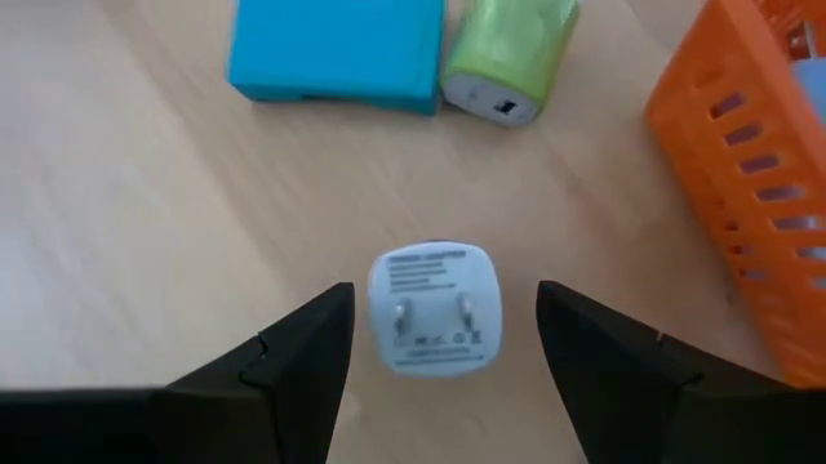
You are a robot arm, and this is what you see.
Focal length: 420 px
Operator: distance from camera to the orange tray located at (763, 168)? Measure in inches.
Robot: Roughly 3.5 in
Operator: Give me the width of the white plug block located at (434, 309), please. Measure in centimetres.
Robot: Roughly 2.9 cm
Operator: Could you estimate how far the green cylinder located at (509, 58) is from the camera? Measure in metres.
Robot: Roughly 0.104 m
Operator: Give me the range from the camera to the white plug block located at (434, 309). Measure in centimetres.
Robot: Roughly 9.5 cm
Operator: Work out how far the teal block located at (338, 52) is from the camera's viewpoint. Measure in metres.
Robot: Roughly 0.121 m
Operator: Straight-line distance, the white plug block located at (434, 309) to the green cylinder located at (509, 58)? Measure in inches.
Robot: Roughly 2.5 in
